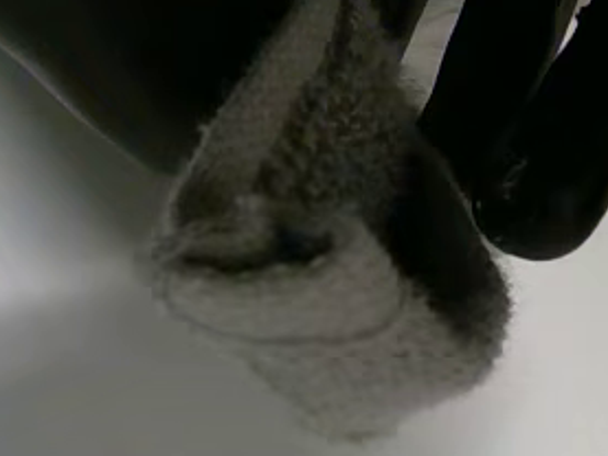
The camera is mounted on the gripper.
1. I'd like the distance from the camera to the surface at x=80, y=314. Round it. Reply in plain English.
The image puts the surface at x=80, y=314 at a depth of 7 inches.
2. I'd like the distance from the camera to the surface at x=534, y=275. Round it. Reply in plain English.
The image puts the surface at x=534, y=275 at a depth of 13 inches.
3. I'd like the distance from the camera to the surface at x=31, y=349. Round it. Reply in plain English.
The image puts the surface at x=31, y=349 at a depth of 7 inches.
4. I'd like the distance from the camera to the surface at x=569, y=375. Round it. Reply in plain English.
The image puts the surface at x=569, y=375 at a depth of 12 inches.
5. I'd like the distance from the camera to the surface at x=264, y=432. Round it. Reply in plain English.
The image puts the surface at x=264, y=432 at a depth of 8 inches.
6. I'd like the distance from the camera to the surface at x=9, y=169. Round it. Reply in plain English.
The image puts the surface at x=9, y=169 at a depth of 8 inches.
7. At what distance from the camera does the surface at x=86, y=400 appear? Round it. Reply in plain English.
The distance from the camera to the surface at x=86, y=400 comes out to 7 inches.
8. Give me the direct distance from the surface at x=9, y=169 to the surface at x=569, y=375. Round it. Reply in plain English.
Measured in 3D, the distance from the surface at x=9, y=169 to the surface at x=569, y=375 is 8 inches.
